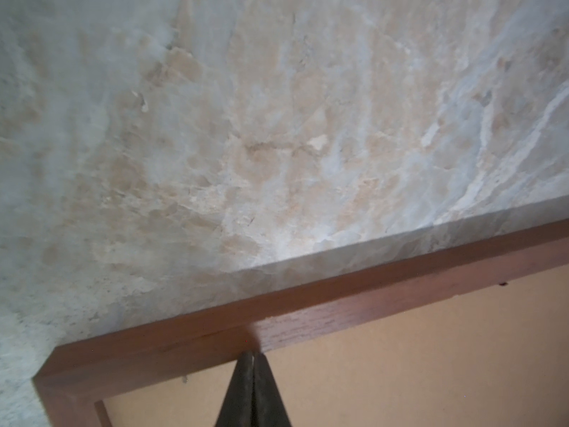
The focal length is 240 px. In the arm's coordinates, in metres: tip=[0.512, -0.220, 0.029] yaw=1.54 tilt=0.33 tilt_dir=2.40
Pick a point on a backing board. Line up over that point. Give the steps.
Backing board: at (436, 362)
Spot straight below the gripper: (240, 339)
Error right in the picture ≈ 0.115 m
Error up in the picture ≈ -0.032 m
Picture right, in the arm's axes = (cos(yaw), sin(yaw)) = (cos(1.54), sin(1.54)) = (0.031, 1.000)
Picture up, in the arm's axes = (-sin(yaw), cos(yaw)) = (-1.000, 0.031)
Move = error right × picture right + error up × picture up = 0.115 × (0.031, 1.000) + (-0.032) × (-1.000, 0.031) = (0.036, 0.114) m
Goal = tip + move = (0.512, -0.220) + (0.036, 0.114) = (0.548, -0.106) m
Length of the move = √(0.036² + 0.114²) = 0.120 m
Lined up before the move (within 0.02 m)? 0.120 ≥ 0.02, so no
